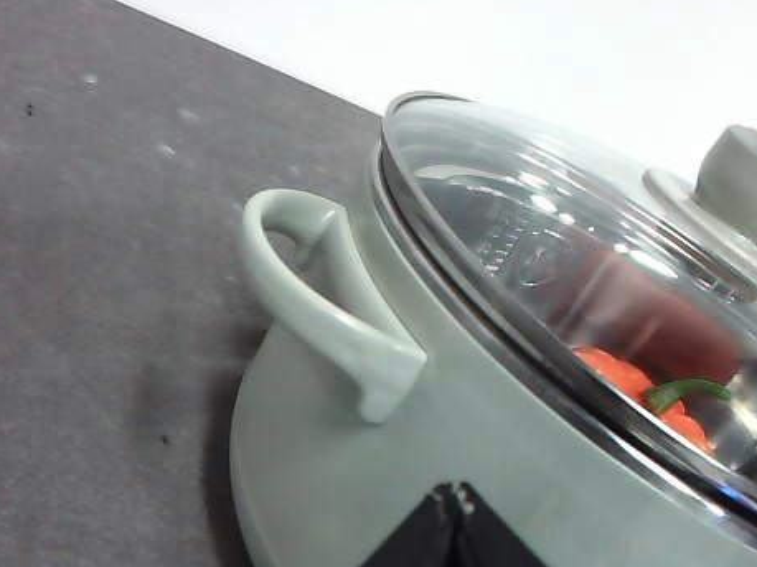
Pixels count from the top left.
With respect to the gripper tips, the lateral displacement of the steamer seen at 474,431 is 0.5 cm to the right.
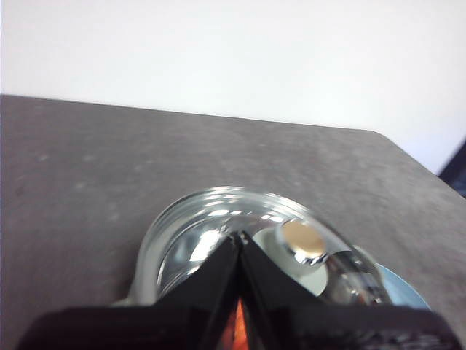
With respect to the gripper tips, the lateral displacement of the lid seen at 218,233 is 2.2 cm to the left.
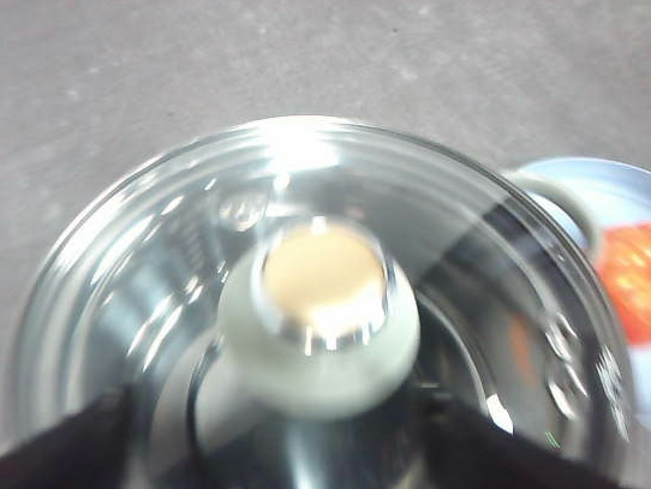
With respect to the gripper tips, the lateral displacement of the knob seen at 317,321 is 1.2 cm to the right.
